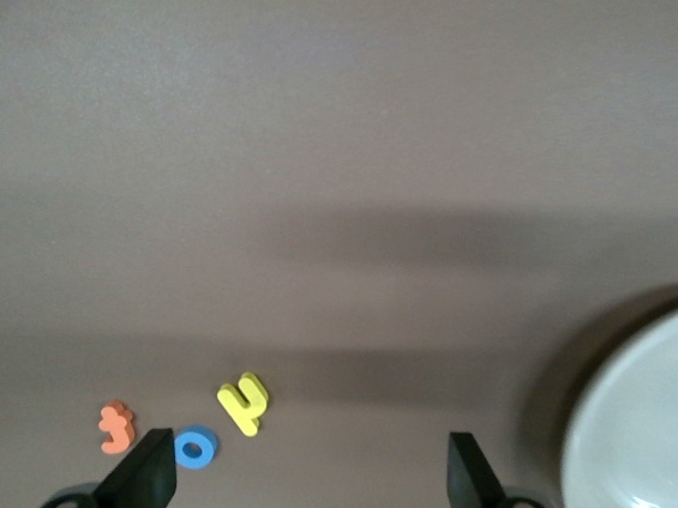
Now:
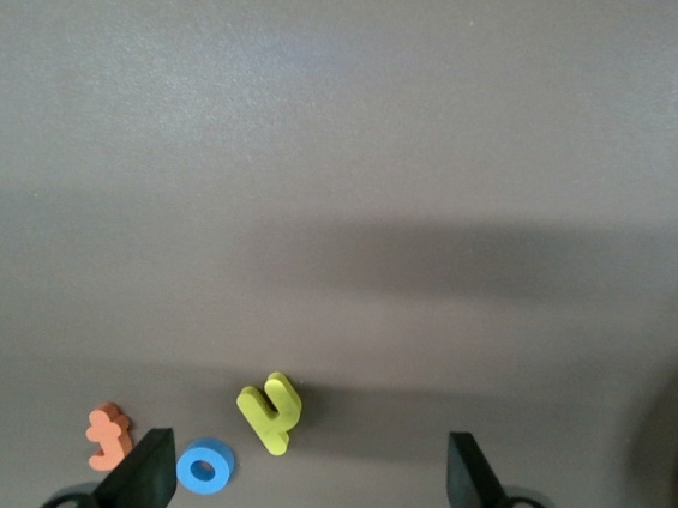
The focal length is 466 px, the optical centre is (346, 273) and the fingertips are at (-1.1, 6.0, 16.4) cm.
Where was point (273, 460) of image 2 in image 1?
[247, 440]
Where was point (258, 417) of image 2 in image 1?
[234, 407]
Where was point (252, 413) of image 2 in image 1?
[229, 404]
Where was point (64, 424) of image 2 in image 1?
[79, 418]
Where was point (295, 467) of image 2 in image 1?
[265, 445]
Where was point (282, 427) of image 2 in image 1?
[253, 414]
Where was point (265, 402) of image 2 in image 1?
[240, 395]
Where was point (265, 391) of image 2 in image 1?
[239, 387]
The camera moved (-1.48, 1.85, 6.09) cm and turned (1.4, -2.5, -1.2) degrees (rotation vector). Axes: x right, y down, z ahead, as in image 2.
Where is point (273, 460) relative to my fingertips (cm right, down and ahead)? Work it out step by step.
Match in image 1: (247, 440)
Lens distortion: small
With the camera's turn undone = (247, 440) rotated by (-1.4, 2.5, 1.2) degrees = (264, 450)
Disparity in y = 450 − 460 = -10 px
Pixels from centre = 450 − 273 = 177 px
Depth = (focal length × move down − pixels from centre × move ahead) ÷ disparity = (466 × 1.85 − 177 × 6.09) ÷ (-10) = (862.1 − 1077.93) ÷ (-10) = -215.83 ÷ (-10) = 21.6 cm
Right of the camera = (x − centre x) × depth ÷ focal length = (273 − 346) × 21.6 ÷ 466 = -3.4 cm
Down from the camera = (y − centre y) × depth ÷ focal length = (460 − 273) × 21.6 ÷ 466 = 8.7 cm
From the fingertips = (right, down, depth) − fingertips = (-3.4, 8.7, 21.6) − (-1.1, 6.0, 16.4) = (-2.3, 2.7, 5.2) cm
Between the fingers? no
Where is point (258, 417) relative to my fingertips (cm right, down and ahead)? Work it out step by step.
Match in image 1: (234, 407)
Lens distortion: small
With the camera's turn undone = (234, 407) rotated by (-1.4, 2.5, 1.2) degrees = (252, 416)
Disparity in x = 252 − 258 = -6 px, too small to triangulate
Depth ≈ 20.4 cm
Right of the camera = (x − centre x) × depth ÷ focal length = (258 − 346) × 20.4 ÷ 466 = -3.9 cm
Down from the camera = (y − centre y) × depth ÷ focal length = (417 − 273) × 20.4 ÷ 466 = 6.3 cm
From the fingertips = (right, down, depth) − fingertips = (-3.9, 6.3, 20.4) − (-1.1, 6.0, 16.4) = (-2.8, 0.3, 4.0) cm
Between the fingers? no
